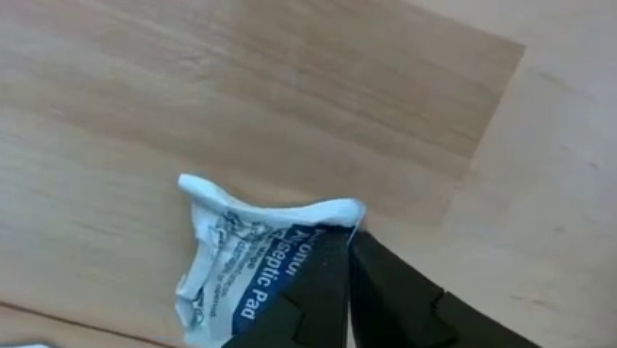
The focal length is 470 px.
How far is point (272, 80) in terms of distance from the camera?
87 mm

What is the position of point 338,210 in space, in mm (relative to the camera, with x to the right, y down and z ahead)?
(6, 8, 98)

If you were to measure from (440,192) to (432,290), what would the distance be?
2.8cm

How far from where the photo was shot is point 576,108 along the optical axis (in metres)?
0.092

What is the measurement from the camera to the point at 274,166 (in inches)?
3.68

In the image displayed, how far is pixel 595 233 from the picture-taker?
0.104 meters

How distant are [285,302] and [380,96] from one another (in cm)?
4.2

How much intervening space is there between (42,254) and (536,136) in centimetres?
10.4

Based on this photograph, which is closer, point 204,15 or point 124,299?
point 204,15

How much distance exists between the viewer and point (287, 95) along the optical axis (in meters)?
0.088

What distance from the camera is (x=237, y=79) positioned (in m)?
0.086

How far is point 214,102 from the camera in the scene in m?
0.088

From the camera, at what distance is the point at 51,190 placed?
3.65 inches

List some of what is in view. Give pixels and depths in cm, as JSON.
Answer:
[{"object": "crumpled white packet", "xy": [239, 255], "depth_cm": 10.1}]

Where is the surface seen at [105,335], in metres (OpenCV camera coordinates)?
(-0.046, 0.037, 0.107)

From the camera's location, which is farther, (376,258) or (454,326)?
(376,258)

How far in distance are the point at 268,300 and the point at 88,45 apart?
0.061 metres
